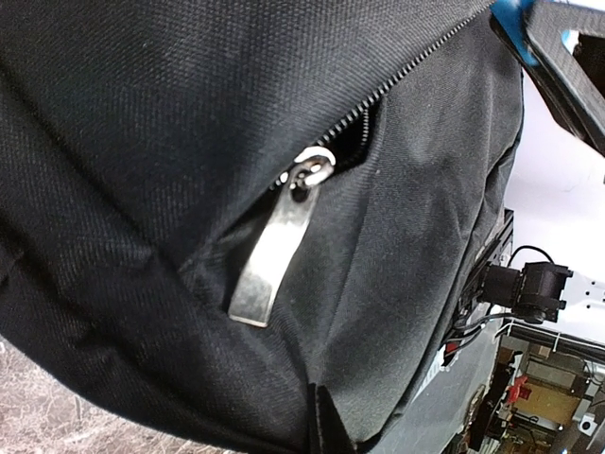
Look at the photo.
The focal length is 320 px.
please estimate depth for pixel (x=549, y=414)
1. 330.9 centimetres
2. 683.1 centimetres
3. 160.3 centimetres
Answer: 1
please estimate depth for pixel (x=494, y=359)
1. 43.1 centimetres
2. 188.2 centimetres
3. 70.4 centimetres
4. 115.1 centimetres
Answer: 3
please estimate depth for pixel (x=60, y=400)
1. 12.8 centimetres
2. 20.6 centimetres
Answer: 1
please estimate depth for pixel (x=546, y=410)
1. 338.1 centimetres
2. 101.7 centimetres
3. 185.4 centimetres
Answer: 1
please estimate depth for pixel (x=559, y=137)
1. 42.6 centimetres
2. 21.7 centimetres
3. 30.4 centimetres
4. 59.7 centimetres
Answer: 1
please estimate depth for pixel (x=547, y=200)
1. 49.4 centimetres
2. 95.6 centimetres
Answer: 1
